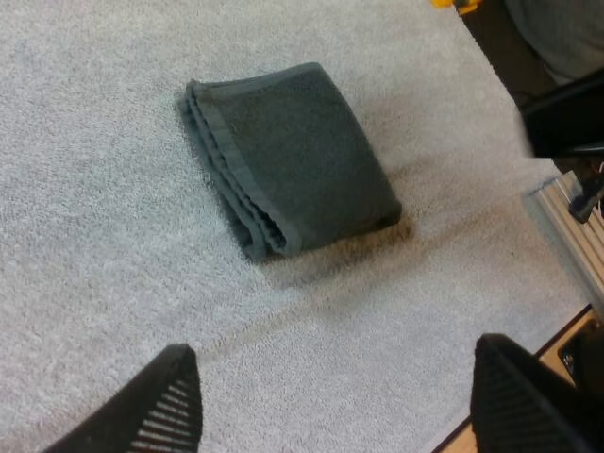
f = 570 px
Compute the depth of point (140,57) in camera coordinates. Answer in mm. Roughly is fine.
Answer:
426
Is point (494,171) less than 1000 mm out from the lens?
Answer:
yes
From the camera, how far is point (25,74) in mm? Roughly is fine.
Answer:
376
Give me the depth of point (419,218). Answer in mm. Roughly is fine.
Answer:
508
